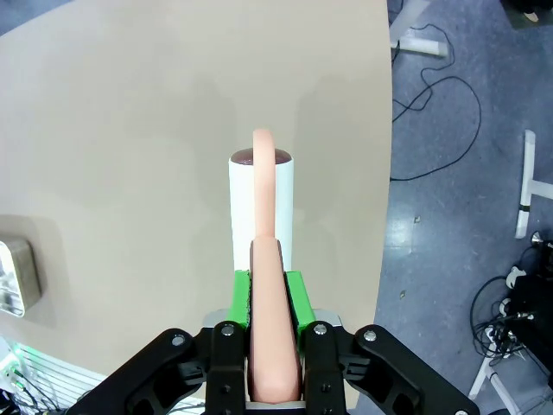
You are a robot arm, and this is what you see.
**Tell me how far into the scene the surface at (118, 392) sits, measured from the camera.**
around 78 mm

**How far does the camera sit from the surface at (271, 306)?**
around 129 mm

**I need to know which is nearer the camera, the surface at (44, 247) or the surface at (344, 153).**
the surface at (344, 153)

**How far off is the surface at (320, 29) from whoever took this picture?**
around 305 mm

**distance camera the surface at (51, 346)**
around 432 mm

